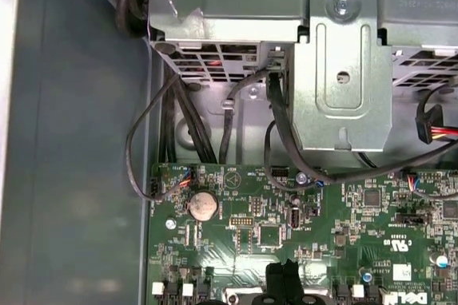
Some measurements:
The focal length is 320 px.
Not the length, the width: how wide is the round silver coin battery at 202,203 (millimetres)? Approx. 23mm
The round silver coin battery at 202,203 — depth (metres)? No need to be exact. Approx. 0.22m
